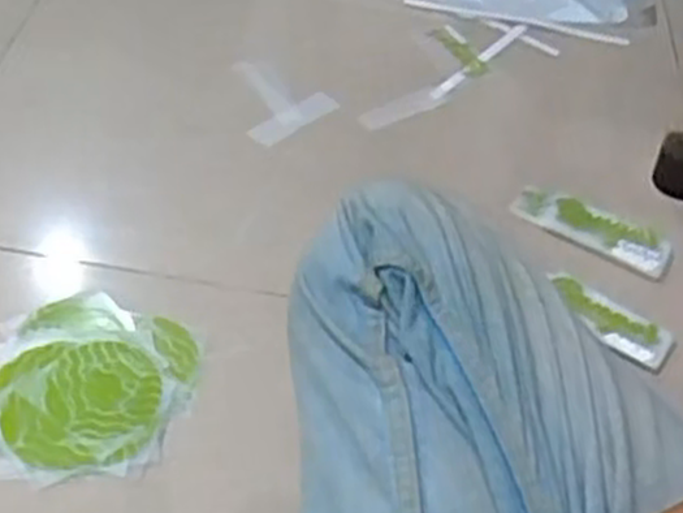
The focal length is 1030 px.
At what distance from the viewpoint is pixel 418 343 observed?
1.673ft

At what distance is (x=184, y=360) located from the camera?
653 mm

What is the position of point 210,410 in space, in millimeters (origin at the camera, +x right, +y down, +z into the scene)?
(-79, 93, 621)

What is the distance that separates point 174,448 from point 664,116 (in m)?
0.576

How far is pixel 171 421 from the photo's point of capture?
0.613 m

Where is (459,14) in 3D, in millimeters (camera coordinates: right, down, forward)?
(118, -241, 1033)

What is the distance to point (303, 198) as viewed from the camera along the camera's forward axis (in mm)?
787

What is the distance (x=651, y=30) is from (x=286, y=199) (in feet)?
1.621

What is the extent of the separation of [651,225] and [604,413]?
35.5 centimetres

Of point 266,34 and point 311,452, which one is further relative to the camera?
point 266,34

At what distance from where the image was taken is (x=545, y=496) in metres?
0.475

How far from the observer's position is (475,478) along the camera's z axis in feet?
1.569

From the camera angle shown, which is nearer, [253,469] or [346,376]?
[346,376]

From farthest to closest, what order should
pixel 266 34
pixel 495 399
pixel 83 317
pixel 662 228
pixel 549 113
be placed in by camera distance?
pixel 266 34 > pixel 549 113 > pixel 662 228 > pixel 83 317 > pixel 495 399

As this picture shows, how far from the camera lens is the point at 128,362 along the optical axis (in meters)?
0.636

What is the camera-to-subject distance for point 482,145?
2.926ft

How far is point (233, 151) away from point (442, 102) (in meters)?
0.221

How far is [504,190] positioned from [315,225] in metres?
0.182

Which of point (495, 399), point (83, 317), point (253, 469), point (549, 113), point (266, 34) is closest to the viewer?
point (495, 399)

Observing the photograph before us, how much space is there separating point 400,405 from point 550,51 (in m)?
0.606

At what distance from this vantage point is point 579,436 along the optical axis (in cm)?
49.3

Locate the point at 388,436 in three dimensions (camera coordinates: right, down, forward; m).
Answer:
(0.022, 0.085, 0.486)

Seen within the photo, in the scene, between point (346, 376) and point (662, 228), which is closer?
point (346, 376)
